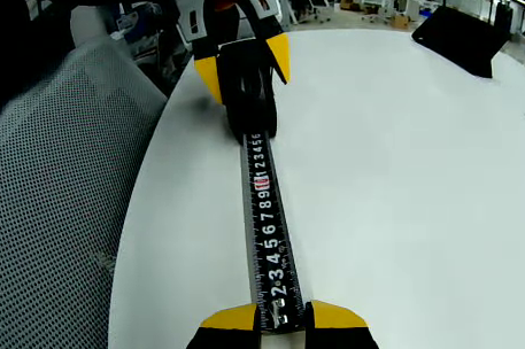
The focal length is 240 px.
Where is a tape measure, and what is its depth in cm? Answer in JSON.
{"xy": [277, 296], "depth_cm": 11.8}
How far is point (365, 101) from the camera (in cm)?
26.5
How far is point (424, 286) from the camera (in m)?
0.124
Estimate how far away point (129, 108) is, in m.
0.271
